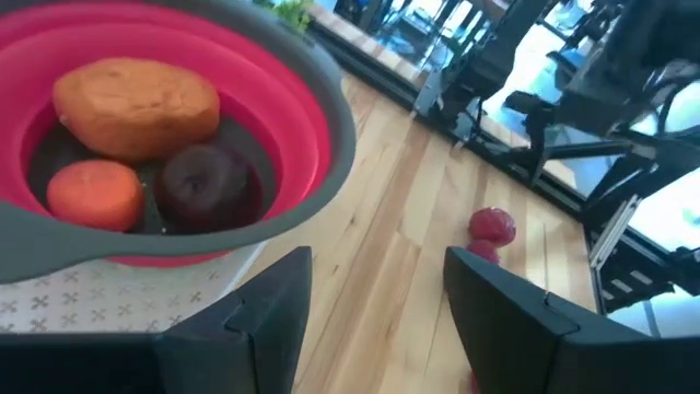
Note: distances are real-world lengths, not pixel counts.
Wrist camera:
the point at x=354, y=316 ↔ the point at x=143, y=27 distance:
32.0 cm
the point at x=583, y=46 distance from viewpoint:
163.7 cm
closer: the point at x=143, y=27 or the point at x=480, y=138:
The point at x=143, y=27
the point at x=499, y=374/the point at x=366, y=213 closer to camera:
The point at x=499, y=374
relative depth the point at x=354, y=316 wrt the point at x=482, y=293:
30.5 cm
distance from the point at x=499, y=374 to the point at x=480, y=138:
68.8 cm
3D dist the point at x=366, y=213 to the point at x=583, y=46:
173.0 cm
